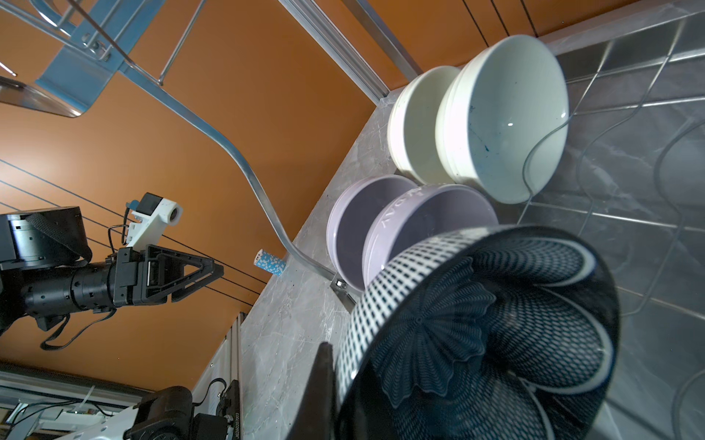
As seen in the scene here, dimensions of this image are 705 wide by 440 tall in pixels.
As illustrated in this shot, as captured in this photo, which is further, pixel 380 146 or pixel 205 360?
pixel 205 360

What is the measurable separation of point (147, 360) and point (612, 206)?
0.926 meters

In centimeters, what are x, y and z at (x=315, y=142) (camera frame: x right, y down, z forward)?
(-8.2, -19.3, 70.1)

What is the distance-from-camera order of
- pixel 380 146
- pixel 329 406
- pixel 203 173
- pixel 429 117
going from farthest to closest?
pixel 203 173 > pixel 380 146 > pixel 429 117 > pixel 329 406

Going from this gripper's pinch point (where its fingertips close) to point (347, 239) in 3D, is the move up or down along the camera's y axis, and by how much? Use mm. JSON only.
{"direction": "up", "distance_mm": 30}

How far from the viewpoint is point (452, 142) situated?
0.599 feet

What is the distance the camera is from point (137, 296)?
303mm

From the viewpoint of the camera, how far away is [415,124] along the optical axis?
0.238 m

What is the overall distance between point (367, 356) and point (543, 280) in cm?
9.1

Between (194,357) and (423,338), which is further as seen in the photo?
(194,357)

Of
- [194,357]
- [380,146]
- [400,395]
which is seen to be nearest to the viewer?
[400,395]

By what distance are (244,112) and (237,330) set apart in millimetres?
534

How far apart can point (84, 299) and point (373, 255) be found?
374 mm

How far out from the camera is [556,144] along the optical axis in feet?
0.693

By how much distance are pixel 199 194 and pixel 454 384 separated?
65.4 cm

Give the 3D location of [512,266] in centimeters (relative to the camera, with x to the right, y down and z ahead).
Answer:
(7.4, 2.1, 10.8)

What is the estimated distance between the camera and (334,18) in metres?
0.607

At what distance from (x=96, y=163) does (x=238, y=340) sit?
48.8 cm

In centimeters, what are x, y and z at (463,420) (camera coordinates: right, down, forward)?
(5.7, 9.3, 11.9)

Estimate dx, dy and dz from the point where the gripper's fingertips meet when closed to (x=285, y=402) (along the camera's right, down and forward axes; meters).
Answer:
(-0.090, 0.214, 0.279)

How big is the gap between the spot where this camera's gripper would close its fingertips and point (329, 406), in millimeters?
32

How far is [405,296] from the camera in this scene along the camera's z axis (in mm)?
66

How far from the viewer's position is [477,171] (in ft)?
0.583

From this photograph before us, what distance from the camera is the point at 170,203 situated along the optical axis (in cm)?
37.5

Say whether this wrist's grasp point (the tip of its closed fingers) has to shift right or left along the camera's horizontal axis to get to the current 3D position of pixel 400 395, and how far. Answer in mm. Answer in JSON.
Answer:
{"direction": "right", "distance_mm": 26}

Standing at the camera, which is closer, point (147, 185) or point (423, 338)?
point (423, 338)

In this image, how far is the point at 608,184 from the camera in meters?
0.200
